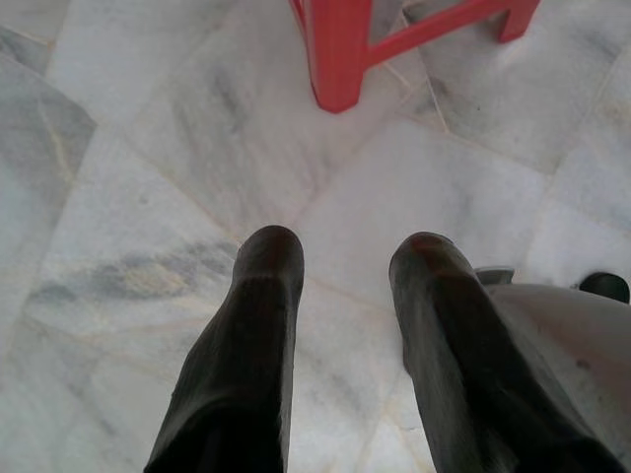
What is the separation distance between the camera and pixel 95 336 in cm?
66.9

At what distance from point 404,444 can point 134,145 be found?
0.653 m

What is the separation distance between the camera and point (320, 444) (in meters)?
0.635

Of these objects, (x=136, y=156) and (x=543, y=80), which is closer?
(x=543, y=80)

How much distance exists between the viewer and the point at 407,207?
61.5 centimetres

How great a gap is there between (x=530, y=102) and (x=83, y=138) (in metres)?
0.727

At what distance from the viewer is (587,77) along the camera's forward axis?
23.47 inches

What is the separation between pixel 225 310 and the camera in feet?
0.240

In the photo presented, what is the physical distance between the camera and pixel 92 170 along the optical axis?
667 millimetres

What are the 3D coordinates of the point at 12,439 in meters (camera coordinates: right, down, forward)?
(-0.538, 0.353, 0.689)

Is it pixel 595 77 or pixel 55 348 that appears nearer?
pixel 595 77

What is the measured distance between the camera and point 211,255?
25.41 inches

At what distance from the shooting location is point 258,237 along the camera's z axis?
101mm

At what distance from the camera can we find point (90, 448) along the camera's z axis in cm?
67.6

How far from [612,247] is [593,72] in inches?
10.47

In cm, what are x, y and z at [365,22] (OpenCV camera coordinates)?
(4.7, -23.0, 42.2)

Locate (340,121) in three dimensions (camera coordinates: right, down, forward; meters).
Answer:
(0.031, -0.181, 0.622)

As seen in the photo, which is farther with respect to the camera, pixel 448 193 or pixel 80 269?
pixel 80 269

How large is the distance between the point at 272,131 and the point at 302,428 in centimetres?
47.8

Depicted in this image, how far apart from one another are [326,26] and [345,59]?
0.067 meters

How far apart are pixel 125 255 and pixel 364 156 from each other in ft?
1.398
